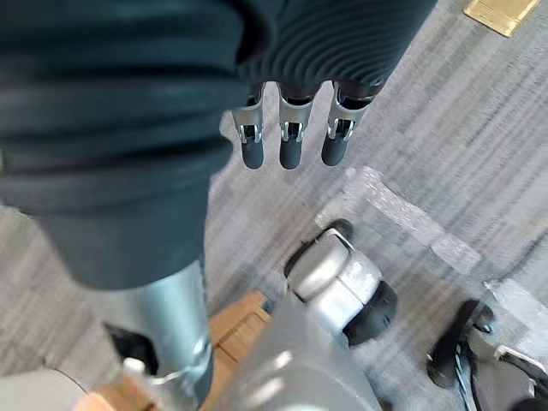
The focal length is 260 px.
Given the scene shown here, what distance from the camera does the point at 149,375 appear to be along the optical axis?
7.1 cm

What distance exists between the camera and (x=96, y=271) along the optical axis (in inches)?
2.25

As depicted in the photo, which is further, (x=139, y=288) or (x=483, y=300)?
(x=483, y=300)

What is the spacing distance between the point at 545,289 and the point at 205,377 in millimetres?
772

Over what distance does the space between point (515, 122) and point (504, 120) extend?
0.023m

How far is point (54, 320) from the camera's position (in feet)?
2.415

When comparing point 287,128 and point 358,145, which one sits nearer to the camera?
point 287,128

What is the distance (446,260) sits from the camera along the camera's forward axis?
57.4cm

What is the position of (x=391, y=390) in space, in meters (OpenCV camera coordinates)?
(0.287, 0.404, 0.594)

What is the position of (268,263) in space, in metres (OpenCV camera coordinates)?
(0.003, 0.118, 0.638)

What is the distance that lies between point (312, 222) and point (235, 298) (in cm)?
27.0

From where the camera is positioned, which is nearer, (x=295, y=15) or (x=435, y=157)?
(x=295, y=15)

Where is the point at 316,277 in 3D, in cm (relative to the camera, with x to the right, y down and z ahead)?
(5.4, 6.8, 28.1)

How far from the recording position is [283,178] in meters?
0.636

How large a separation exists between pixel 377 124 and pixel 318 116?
13.6cm

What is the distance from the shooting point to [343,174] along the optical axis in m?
0.612

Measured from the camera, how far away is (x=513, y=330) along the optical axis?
548 millimetres

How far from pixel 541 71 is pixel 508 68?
0.070 m

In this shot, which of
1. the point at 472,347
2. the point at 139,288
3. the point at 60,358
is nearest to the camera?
the point at 139,288

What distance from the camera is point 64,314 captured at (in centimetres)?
72.9

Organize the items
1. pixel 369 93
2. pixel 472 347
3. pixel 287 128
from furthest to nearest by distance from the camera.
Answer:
pixel 472 347 → pixel 287 128 → pixel 369 93

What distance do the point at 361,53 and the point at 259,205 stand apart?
1.869 feet

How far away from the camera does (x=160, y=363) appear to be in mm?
71
